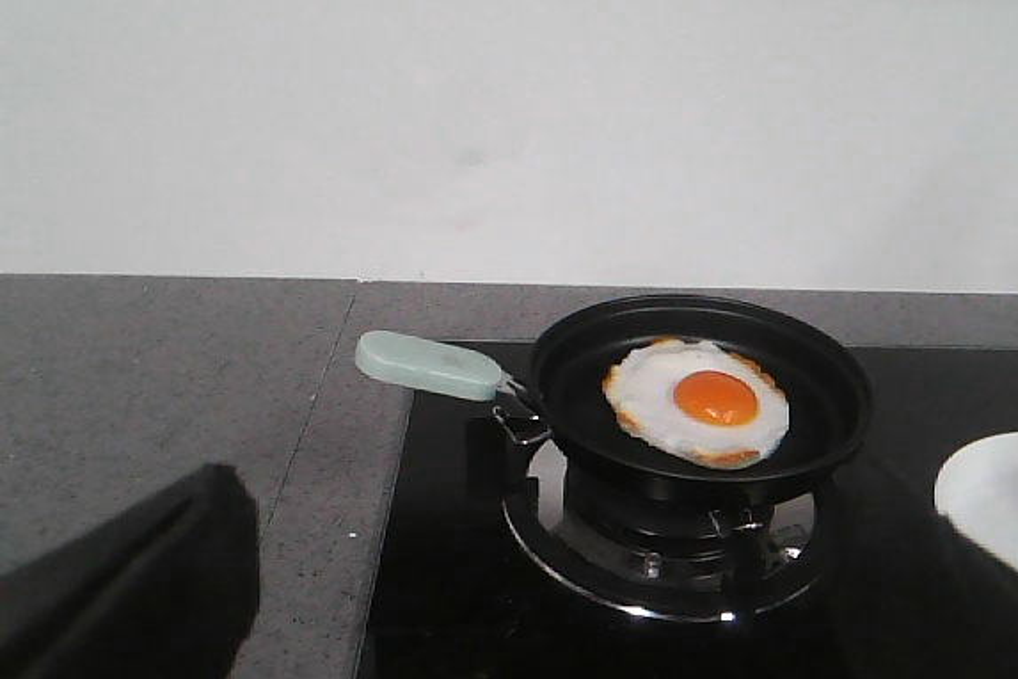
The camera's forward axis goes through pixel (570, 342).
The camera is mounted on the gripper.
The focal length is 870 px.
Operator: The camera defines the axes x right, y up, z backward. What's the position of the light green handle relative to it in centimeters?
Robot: -7.1, -0.7, -37.4
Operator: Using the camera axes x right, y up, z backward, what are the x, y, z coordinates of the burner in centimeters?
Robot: 3.2, -10.2, -41.8
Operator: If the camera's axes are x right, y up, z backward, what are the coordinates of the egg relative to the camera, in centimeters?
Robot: 6.1, -2.8, -42.0
